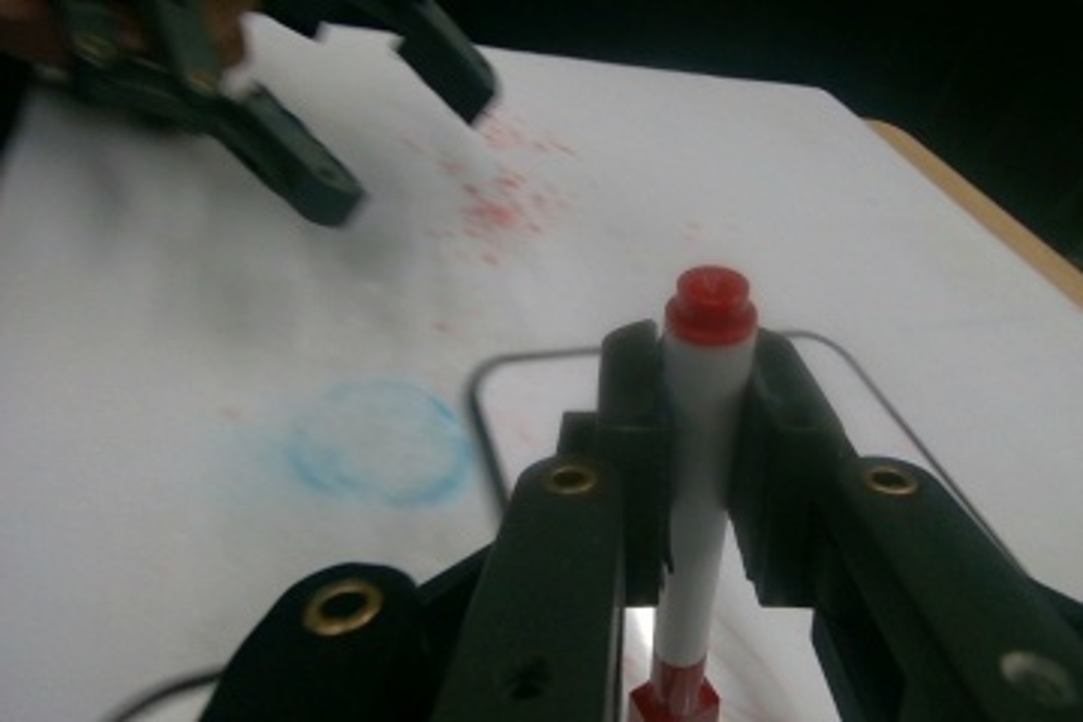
From where the picture was taken, the red cap near 711,314 is about 83 millimetres away.
Edge to edge, the red cap near 711,314 spans 11 millimetres.
